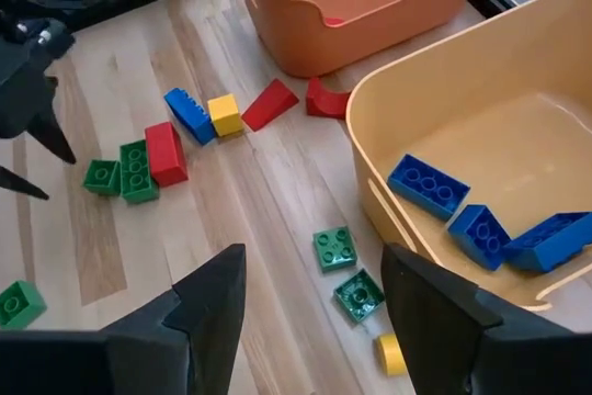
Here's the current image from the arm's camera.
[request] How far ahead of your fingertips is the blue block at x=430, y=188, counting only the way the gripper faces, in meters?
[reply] 0.215 m
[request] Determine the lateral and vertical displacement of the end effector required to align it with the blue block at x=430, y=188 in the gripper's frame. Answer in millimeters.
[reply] right 129 mm, then down 50 mm
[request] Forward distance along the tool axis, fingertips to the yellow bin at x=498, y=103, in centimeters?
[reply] 27.8 cm
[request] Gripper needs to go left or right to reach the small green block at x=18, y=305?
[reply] left
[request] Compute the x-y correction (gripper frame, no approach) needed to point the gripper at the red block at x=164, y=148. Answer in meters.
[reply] left 0.128 m, then down 0.024 m
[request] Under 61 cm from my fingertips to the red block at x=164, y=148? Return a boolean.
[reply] true
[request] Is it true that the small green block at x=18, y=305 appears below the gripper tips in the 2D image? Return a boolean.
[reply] true
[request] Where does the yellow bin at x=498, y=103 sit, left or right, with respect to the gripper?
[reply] right
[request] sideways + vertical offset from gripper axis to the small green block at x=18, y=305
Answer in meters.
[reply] left 0.250 m, then down 0.149 m
